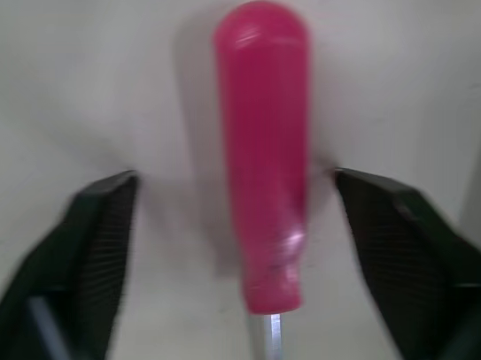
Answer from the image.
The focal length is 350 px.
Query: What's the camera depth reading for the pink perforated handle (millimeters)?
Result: 72 millimeters
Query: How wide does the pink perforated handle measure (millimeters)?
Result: 19 millimeters
